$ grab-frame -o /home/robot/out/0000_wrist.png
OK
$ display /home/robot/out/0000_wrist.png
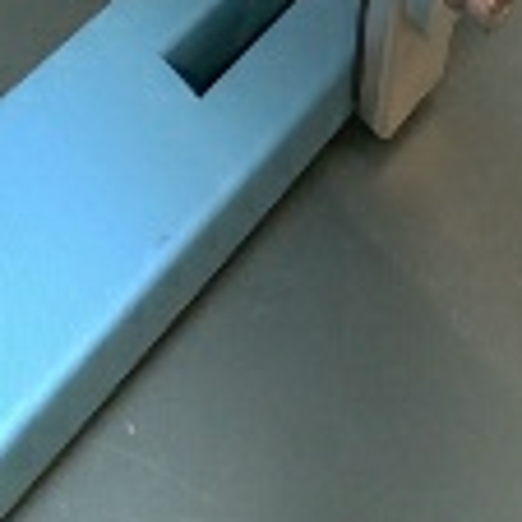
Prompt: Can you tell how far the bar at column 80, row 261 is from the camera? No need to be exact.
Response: 0.12 m

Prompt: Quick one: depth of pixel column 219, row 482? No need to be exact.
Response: 0.12 m

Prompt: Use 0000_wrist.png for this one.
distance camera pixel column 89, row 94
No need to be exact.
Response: 0.13 m

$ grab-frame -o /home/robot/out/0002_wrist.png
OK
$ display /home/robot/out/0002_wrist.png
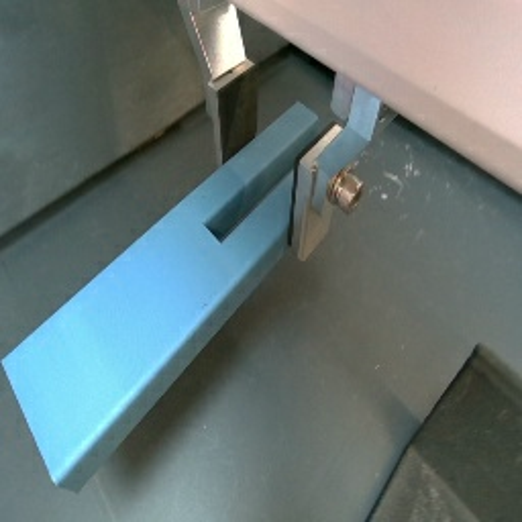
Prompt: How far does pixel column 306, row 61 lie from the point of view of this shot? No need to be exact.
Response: 0.28 m

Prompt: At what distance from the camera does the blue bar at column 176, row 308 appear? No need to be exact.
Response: 0.12 m

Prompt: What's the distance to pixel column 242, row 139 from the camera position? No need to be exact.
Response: 0.16 m

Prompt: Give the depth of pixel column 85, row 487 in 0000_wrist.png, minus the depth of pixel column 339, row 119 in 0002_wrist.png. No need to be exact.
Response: -0.12 m

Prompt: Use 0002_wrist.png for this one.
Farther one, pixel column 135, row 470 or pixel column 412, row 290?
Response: Pixel column 412, row 290

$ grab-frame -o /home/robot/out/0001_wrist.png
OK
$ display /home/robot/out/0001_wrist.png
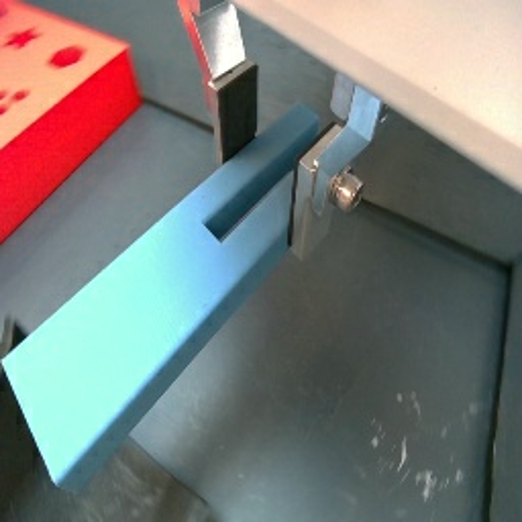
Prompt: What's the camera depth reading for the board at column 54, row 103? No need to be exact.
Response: 0.27 m

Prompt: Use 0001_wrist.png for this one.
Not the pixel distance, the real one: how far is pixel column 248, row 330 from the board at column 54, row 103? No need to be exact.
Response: 0.23 m

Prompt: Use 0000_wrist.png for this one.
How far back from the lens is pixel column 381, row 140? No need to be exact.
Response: 0.14 m

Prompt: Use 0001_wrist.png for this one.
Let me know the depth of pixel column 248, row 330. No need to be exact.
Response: 0.22 m

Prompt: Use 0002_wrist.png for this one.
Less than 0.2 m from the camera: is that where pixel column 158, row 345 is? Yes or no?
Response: Yes

